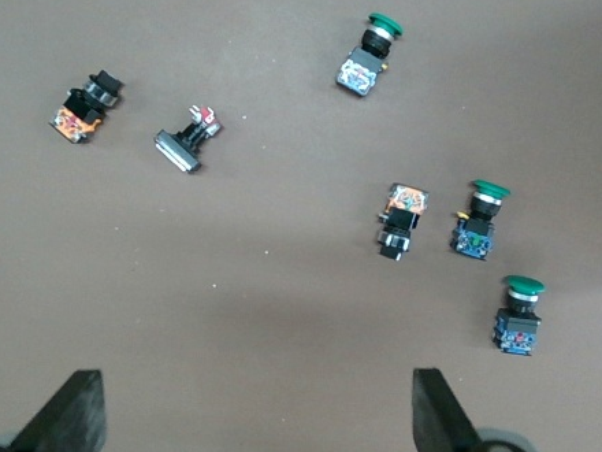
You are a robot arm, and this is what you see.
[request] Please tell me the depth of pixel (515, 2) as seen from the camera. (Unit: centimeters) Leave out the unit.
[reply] 53.6
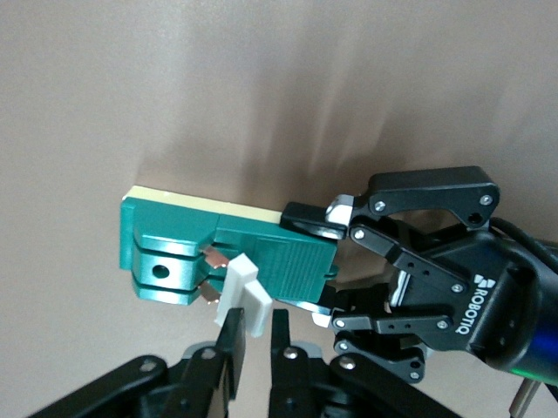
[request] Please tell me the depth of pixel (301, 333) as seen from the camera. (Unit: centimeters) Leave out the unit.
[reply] 25.1
